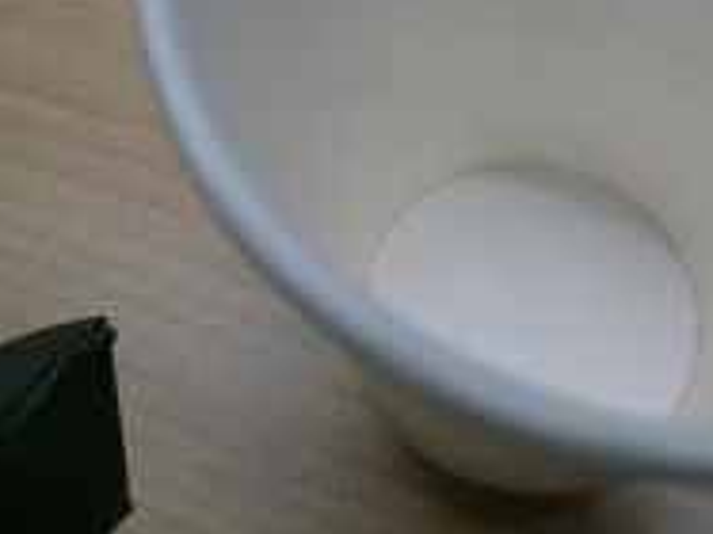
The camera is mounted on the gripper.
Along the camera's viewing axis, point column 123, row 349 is 15.2 cm out.
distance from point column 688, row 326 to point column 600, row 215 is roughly 2.5 cm
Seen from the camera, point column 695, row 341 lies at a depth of 13.8 cm.
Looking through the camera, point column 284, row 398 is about 14.7 cm away.
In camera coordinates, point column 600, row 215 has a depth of 14.8 cm.
